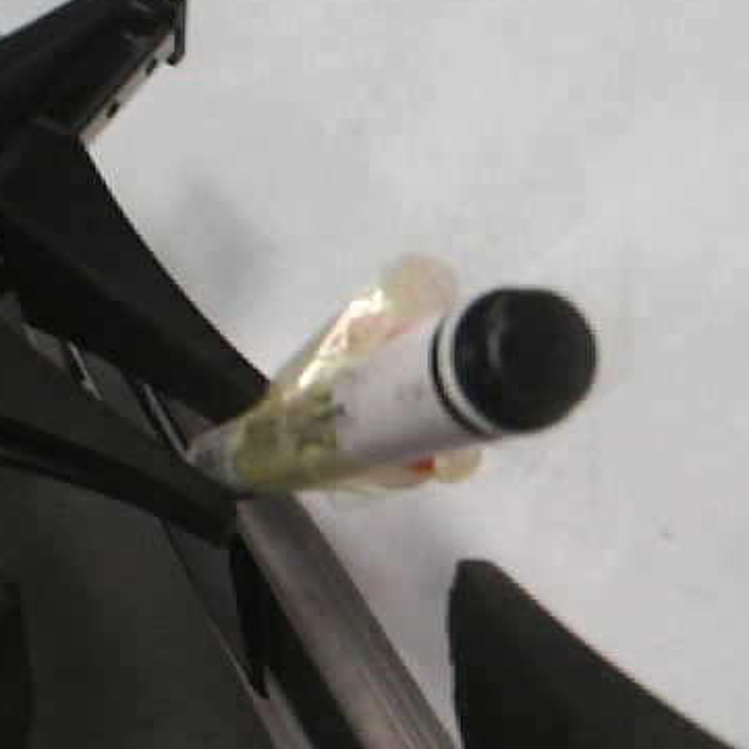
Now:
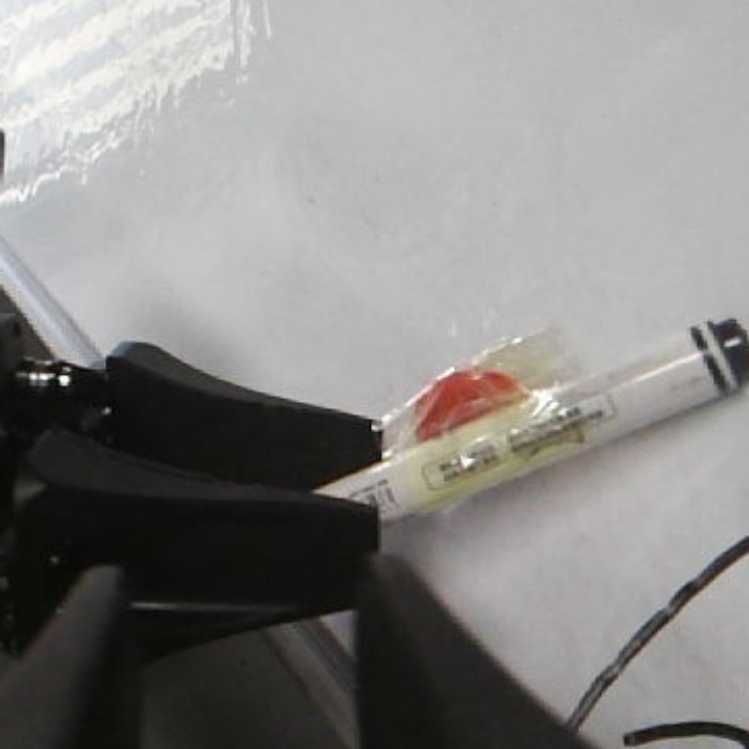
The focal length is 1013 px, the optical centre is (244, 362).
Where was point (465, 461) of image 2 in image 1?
moved
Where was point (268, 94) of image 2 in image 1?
out of view
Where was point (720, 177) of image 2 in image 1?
out of view
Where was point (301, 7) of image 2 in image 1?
out of view
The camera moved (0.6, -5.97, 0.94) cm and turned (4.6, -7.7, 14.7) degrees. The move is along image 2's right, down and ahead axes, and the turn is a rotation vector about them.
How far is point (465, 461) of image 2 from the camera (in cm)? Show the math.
In image 1: it moved, so can't triangulate
Depth ≈ 26.0 cm
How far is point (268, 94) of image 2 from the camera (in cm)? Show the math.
In image 1: out of view, so can't triangulate
Depth ≈ 36.8 cm
